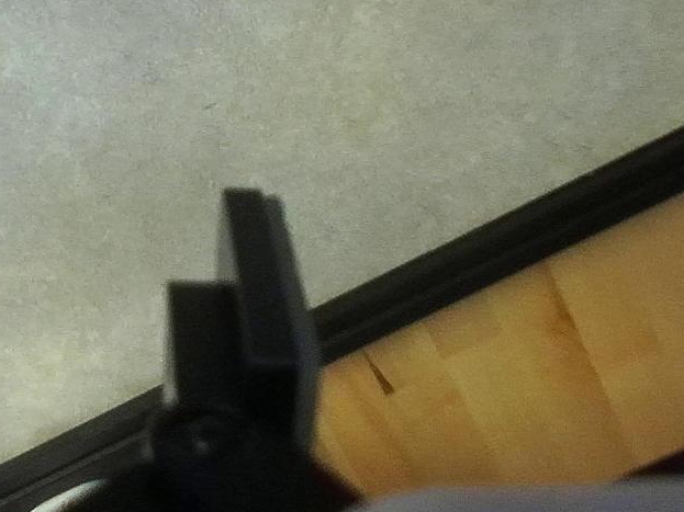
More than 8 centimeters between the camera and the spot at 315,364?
Yes.
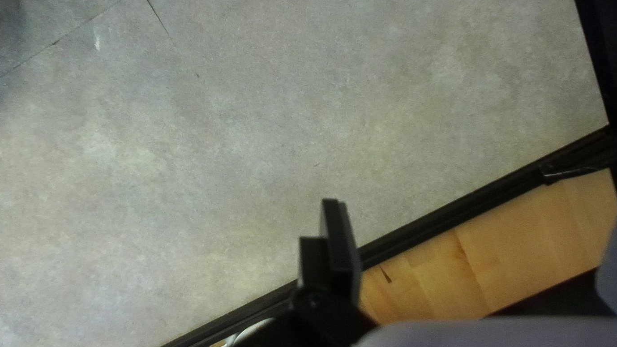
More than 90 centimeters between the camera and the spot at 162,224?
No.
